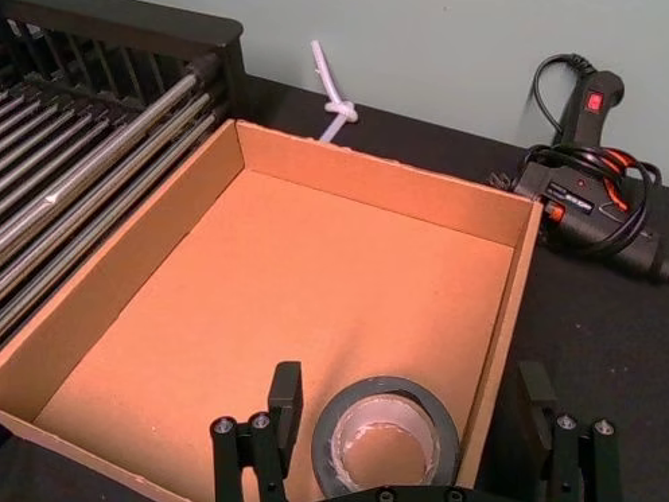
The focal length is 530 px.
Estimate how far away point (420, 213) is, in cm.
33.1
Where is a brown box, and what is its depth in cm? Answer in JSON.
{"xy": [343, 261], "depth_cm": 31.0}
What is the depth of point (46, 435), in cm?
20.5
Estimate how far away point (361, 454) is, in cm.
23.5
